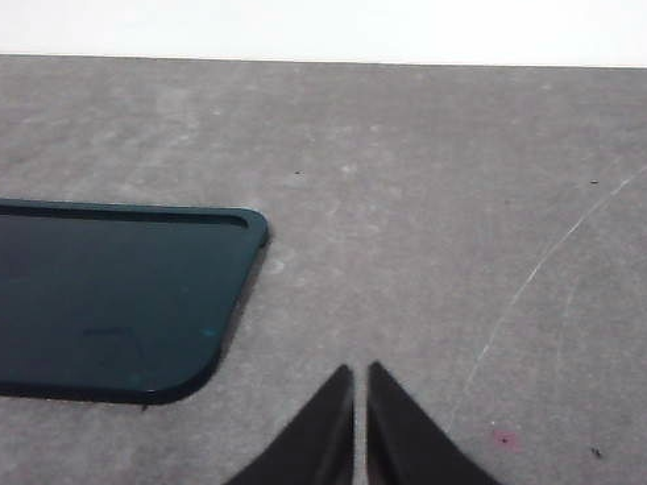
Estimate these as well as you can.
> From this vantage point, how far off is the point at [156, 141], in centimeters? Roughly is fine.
52 cm
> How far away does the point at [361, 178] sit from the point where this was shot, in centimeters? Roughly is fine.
45 cm
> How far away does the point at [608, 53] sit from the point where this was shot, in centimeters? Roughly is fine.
64 cm
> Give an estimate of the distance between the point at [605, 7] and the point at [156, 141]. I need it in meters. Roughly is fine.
0.48 m
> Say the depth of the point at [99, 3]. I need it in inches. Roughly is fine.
28 in
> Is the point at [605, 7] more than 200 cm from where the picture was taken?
no
